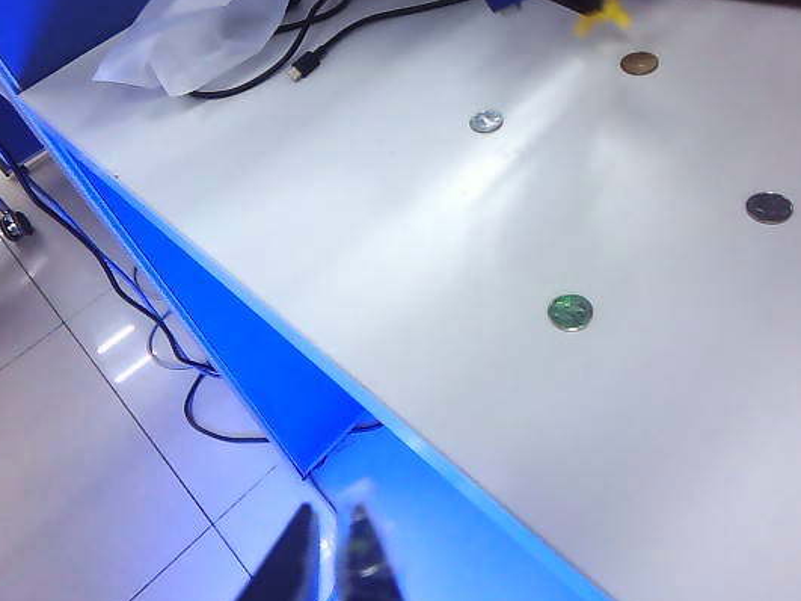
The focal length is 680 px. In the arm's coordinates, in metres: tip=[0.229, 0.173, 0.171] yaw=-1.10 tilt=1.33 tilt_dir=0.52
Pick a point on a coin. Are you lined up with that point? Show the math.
Coin: at (638, 62)
Spot straight below the gripper: below the picture
Error right in the picture ≈ 0.115 m
Error up in the picture ≈ 0.315 m
Picture right, in the arm's axes = (cos(yaw), sin(yaw)) = (cos(-1.10), sin(-1.10)) = (0.454, -0.891)
Picture up, in the arm's axes = (-sin(yaw), cos(yaw)) = (0.891, 0.454)
Move = error right · picture right + error up · picture up = 0.115 · (0.454, -0.891) + 0.315 · (0.891, 0.454) = (0.333, 0.041) m
Target = tip + move = (0.229, 0.173) + (0.333, 0.041) = (0.562, 0.214) m
Distance to move = √(0.333² + 0.041²) = 0.336 m
Lined up (within 0.02 m)? 0.336 ≥ 0.02, so no
